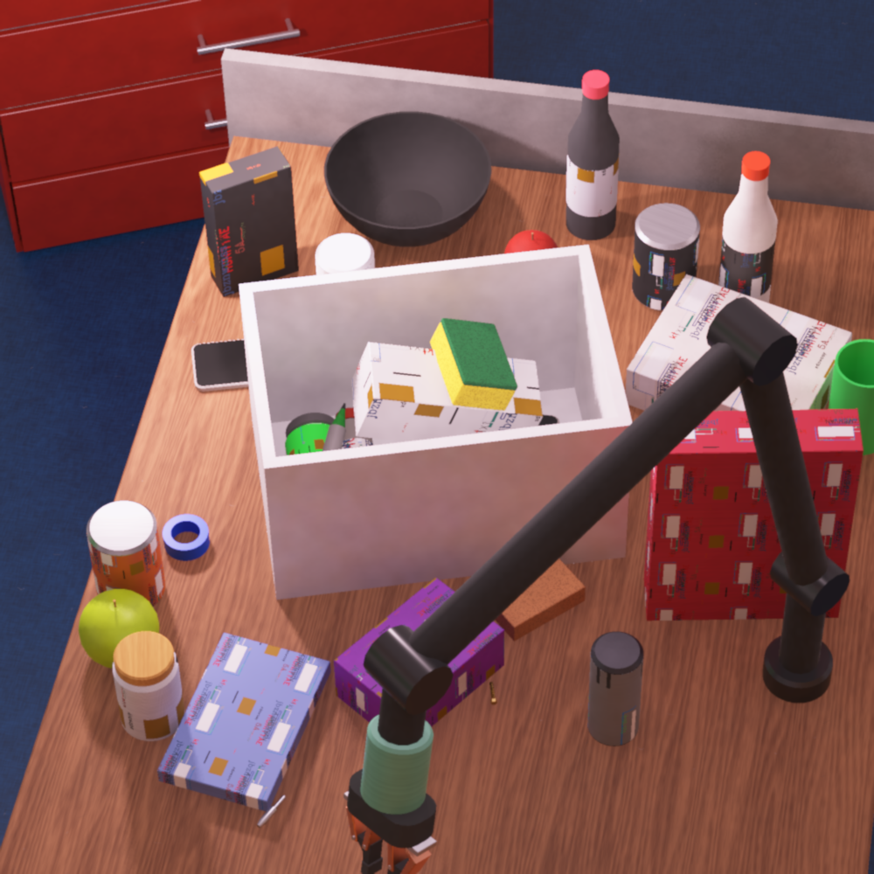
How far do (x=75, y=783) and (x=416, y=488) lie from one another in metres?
0.46

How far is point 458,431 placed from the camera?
3.12 m

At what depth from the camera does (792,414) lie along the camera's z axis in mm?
2648

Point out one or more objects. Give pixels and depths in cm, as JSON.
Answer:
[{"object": "sponge", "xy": [474, 364], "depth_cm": 307.6}, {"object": "bowl", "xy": [407, 176], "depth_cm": 353.4}]

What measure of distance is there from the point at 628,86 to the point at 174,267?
0.81 m

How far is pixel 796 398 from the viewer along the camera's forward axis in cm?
322.9

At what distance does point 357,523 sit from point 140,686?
29.2 centimetres

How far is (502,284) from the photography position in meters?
3.17

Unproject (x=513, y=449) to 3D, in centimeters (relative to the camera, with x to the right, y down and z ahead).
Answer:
(7.9, 1.3, 299.9)

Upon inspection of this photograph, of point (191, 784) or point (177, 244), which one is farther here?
point (177, 244)

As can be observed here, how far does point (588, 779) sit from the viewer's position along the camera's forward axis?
9.771 ft

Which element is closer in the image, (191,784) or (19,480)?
(191,784)

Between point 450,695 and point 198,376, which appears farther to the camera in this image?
point 198,376

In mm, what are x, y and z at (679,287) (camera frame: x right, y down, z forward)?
(277, -171, 3342)

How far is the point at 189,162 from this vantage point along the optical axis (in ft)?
14.59

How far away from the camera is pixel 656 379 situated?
3251 mm

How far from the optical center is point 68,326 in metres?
4.41

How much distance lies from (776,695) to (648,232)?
23.31 inches
